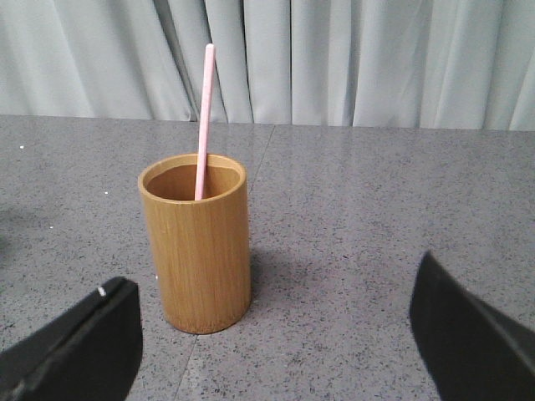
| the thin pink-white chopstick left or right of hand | left |
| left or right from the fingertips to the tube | left |
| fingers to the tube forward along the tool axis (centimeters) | 16.7 |
